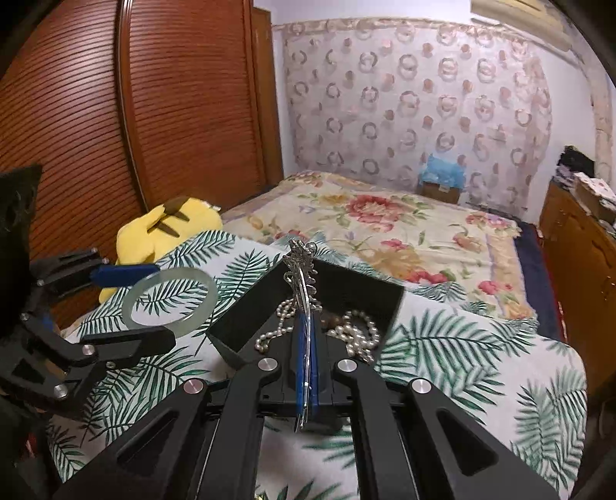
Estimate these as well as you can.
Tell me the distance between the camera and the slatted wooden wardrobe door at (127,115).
534 mm

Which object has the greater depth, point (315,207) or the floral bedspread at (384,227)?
point (315,207)

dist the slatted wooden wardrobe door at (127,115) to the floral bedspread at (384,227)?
1106 mm

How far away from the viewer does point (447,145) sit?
1474 mm

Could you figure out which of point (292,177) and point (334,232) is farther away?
point (292,177)

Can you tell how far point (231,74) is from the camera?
859 mm

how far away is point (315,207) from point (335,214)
111 mm

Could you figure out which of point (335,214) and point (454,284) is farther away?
point (335,214)

